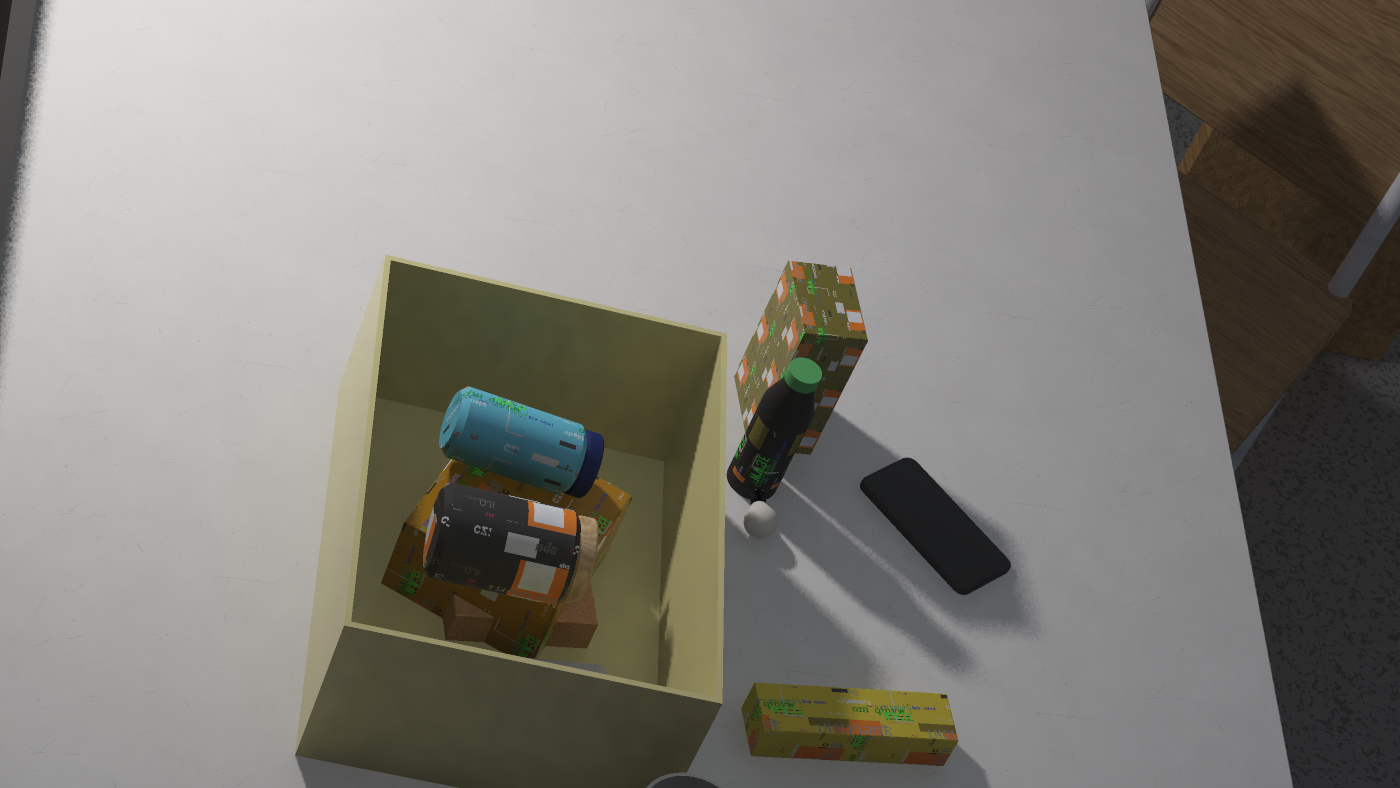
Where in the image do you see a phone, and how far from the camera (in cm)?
[935, 525], 306.2 cm

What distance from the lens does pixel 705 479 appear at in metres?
2.841

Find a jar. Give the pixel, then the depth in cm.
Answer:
(510,545), 269.4 cm

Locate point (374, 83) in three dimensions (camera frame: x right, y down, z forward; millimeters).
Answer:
(-309, -295, 3234)

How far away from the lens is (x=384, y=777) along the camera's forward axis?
2.701 meters

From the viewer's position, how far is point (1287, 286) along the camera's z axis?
4.125 m

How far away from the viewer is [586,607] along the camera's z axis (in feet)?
9.291

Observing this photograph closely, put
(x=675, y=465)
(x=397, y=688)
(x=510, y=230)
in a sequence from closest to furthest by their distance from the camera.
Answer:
(x=397, y=688) < (x=675, y=465) < (x=510, y=230)

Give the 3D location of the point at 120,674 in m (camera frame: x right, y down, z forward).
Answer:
(-0.458, 0.221, 2.688)

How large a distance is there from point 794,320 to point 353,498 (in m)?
0.485

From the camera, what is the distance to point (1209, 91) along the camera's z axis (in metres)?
4.108

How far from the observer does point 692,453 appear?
2912 millimetres

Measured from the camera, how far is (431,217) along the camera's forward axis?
3.138 m

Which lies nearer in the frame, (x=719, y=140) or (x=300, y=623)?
(x=300, y=623)

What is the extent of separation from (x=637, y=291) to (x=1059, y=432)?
0.420m

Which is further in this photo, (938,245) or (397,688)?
(938,245)

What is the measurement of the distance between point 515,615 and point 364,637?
0.228 m

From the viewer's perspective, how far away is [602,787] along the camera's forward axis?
106.81 inches

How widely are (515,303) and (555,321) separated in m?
0.039
